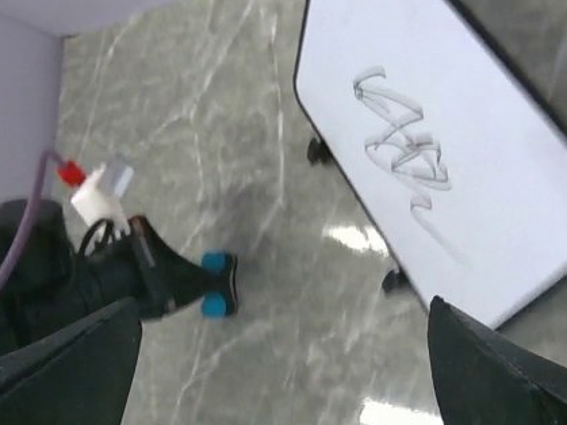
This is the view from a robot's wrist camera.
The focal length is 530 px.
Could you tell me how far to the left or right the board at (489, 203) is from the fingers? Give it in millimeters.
116 millimeters right
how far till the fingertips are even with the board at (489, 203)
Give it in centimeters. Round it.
14 centimeters
